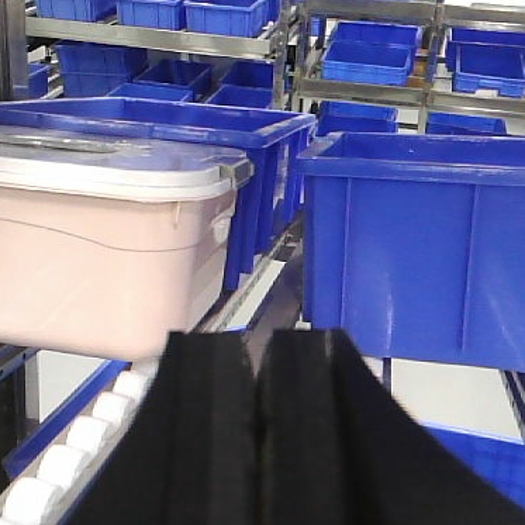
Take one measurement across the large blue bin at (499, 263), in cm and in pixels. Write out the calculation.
Physical span ≈ 17.0 cm
Endpoints: (494, 368), (505, 168)
Span in pixels = √((505 − 494)² + (368 − 168)²) = 200 px
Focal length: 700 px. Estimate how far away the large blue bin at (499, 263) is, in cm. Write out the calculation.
Depth = focal length × physical span ÷ span in pixels = 700 × 17.0 ÷ 200 = 59.5 cm
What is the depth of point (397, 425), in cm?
9.0
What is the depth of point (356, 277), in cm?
58.7
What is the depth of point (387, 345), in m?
0.596
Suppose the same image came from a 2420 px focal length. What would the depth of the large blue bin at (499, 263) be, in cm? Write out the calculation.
Depth = focal length × physical span ÷ span in pixels = 2420 × 17.0 ÷ 200 = 205.7 cm
